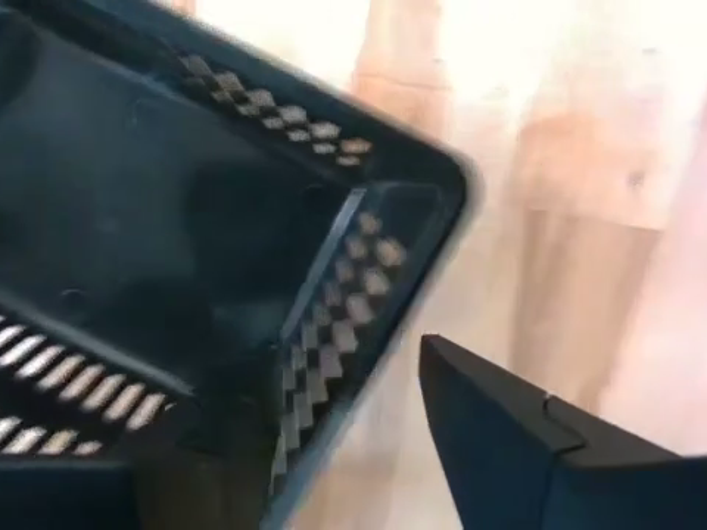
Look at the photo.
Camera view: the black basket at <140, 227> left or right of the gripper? left
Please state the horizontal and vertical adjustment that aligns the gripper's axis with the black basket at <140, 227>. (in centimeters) left 5.7 centimeters; up 2.1 centimeters
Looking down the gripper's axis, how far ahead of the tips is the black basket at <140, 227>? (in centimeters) about 3.2 centimeters
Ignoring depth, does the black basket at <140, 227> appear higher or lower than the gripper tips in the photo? higher
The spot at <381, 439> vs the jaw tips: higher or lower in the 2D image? lower
